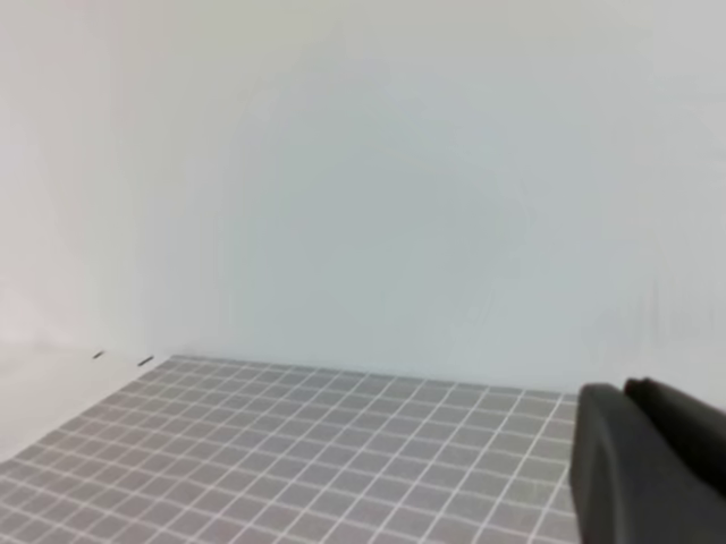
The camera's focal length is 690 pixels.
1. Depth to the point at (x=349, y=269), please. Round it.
1.01 m
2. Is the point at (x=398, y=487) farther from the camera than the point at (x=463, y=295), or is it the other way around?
The point at (x=463, y=295)
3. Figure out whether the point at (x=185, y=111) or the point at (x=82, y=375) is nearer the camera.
The point at (x=185, y=111)
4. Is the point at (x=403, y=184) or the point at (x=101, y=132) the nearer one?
The point at (x=403, y=184)
